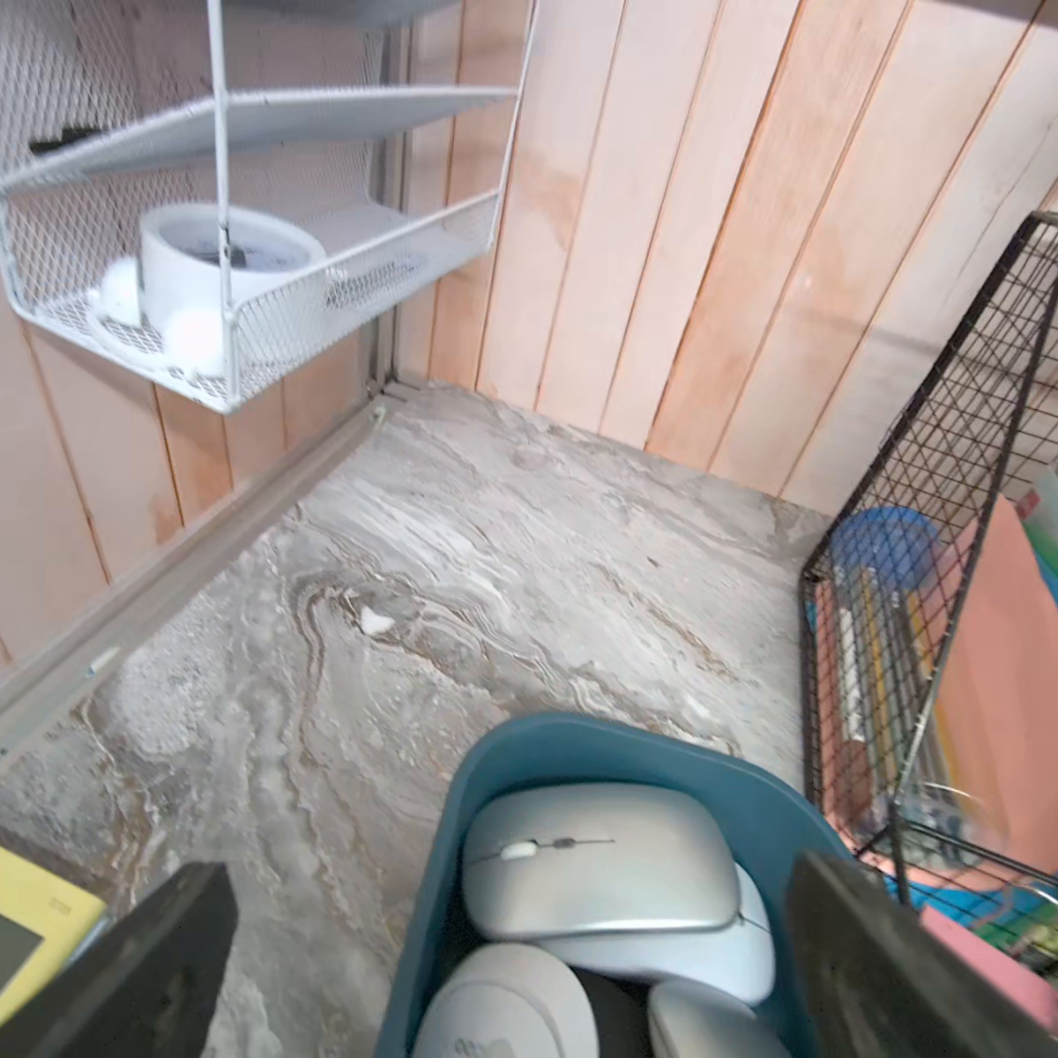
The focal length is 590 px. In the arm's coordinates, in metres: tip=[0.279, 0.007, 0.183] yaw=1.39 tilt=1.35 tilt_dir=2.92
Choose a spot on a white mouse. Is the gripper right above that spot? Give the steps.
White mouse: at (727, 957)
Where the gripper would land: below the picture
Offset right in the picture ~ 0.113 m
Offset up in the picture ~ 0.039 m
Picture right, in the arm's axes = (cos(yaw), sin(yaw)) = (cos(1.39), sin(1.39)) = (0.180, 0.984)
Picture up, in the arm's axes = (-sin(yaw), cos(yaw)) = (-0.984, 0.180)
Move = offset right * picture right + offset up * picture up = 0.113 * (0.180, 0.984) + 0.039 * (-0.984, 0.180) = (-0.018, 0.118) m
Goal = tip + move = (0.279, 0.007) + (-0.018, 0.118) = (0.261, 0.125) m
Distance to move = sqrt((-0.018)**2 + 0.118**2) = 0.119 m
Lined up (within 0.02 m)? 0.119 >= 0.02, so no
